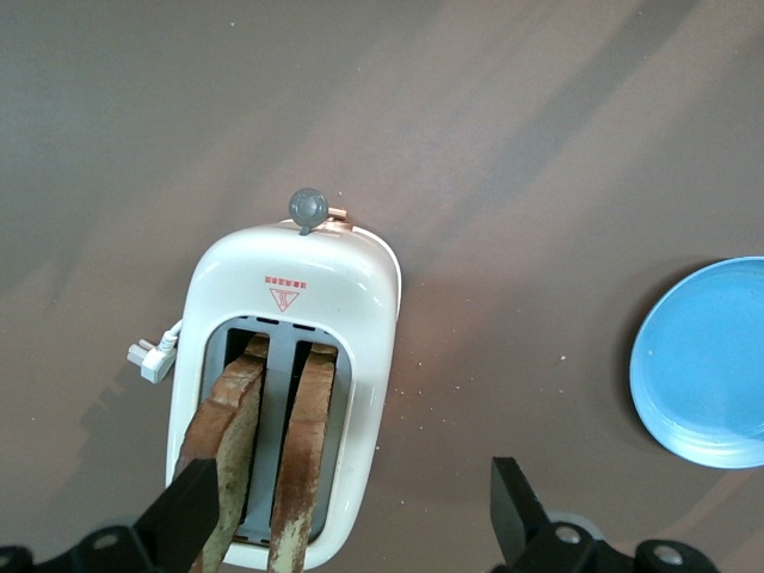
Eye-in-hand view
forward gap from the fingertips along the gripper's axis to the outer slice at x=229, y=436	6.8 centimeters
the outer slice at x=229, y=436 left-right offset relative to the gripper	6.9 centimeters left
